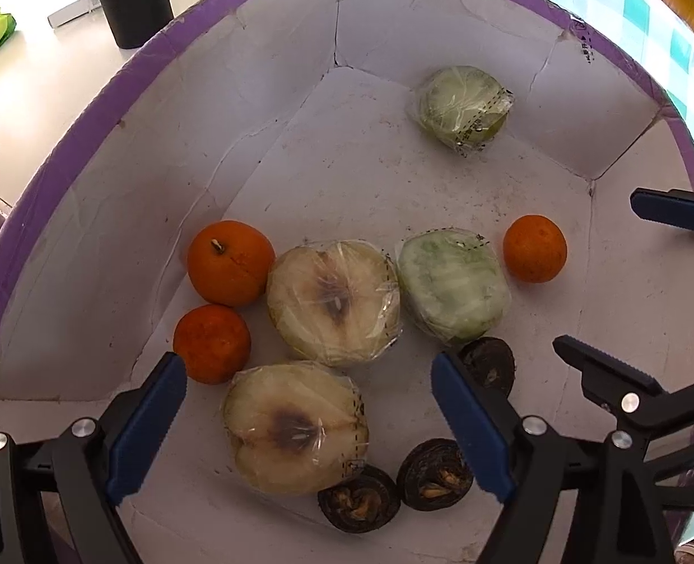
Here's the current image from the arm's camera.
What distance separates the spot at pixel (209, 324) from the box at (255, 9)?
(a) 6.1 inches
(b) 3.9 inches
a
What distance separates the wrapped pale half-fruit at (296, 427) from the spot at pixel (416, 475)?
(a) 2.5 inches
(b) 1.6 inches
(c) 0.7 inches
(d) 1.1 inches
a
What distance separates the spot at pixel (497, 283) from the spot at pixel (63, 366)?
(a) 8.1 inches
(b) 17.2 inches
a
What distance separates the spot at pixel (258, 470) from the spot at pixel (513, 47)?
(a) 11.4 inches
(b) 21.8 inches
a
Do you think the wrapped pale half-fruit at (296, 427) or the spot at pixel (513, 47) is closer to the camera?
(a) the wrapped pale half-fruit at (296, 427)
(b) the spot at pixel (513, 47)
a
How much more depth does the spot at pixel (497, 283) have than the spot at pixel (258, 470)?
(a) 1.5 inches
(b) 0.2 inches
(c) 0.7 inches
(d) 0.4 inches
a
